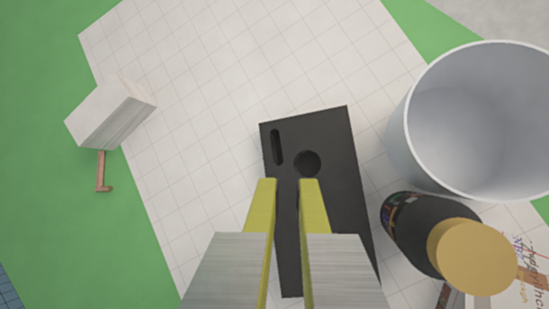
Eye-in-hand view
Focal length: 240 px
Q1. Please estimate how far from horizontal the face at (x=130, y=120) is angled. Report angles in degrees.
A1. 90 deg

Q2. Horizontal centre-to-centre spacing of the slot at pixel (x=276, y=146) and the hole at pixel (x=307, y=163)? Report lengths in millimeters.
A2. 34 millimeters

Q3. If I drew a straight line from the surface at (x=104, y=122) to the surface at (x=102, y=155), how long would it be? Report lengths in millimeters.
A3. 59 millimeters

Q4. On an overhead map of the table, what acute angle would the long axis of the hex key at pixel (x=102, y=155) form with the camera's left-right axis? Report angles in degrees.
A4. 89 deg

